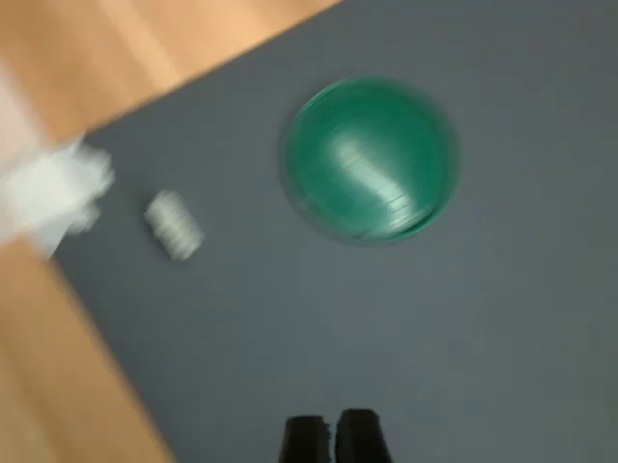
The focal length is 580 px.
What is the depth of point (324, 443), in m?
0.099
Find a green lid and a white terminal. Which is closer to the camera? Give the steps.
Green lid: at (368, 158), depth ≈ 30.5 cm
White terminal: at (173, 224), depth ≈ 27.0 cm
Depths: 27.0 < 30.5
Closer to the camera: white terminal
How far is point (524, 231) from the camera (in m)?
0.312
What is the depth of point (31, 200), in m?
0.282
